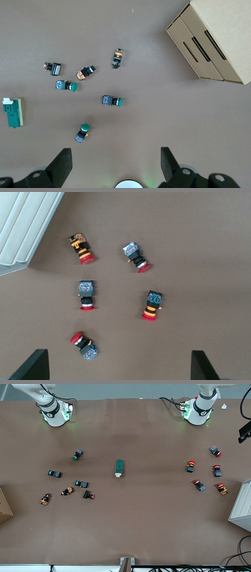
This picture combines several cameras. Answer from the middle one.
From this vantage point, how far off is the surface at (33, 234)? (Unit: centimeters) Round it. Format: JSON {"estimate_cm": 58}
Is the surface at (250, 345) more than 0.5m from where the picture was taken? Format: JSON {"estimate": true}
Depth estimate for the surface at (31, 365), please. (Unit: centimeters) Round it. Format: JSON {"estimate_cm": 13}
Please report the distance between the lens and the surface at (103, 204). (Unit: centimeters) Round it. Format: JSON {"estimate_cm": 61}
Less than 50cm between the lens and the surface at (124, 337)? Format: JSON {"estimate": false}
